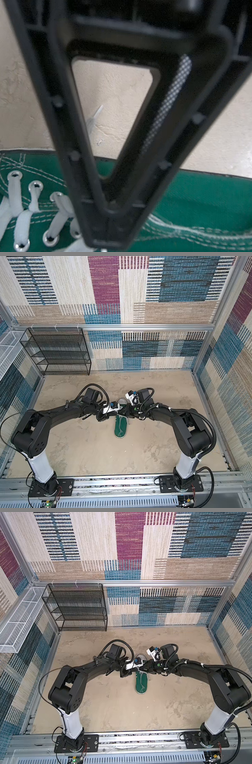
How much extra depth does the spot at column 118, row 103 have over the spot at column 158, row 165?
approx. 144 millimetres

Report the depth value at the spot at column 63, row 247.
approx. 124 millimetres

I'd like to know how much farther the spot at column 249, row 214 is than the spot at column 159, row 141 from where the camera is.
approx. 60 millimetres

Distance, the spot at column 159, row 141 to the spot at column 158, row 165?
approx. 7 millimetres

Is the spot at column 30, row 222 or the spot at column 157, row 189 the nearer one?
the spot at column 157, row 189

